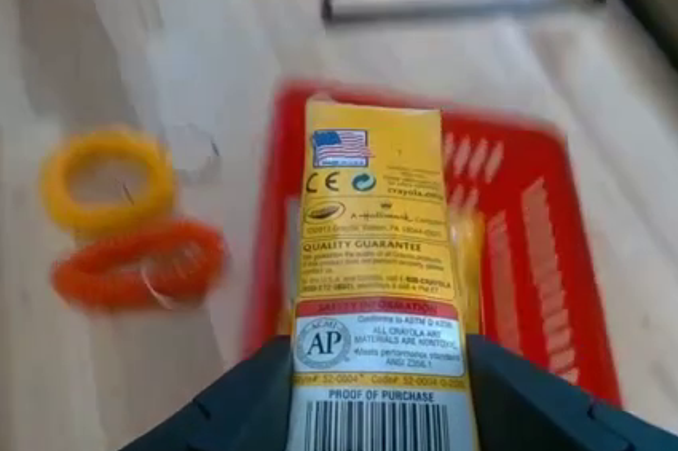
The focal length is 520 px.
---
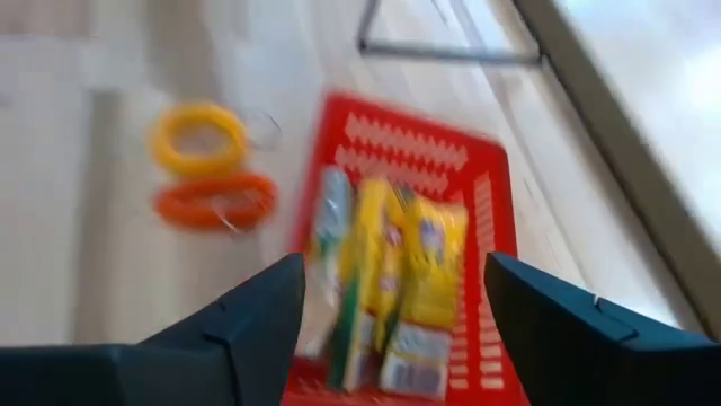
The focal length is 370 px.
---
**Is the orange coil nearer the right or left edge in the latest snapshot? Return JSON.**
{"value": "left"}

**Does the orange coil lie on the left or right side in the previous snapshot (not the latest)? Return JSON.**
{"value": "left"}

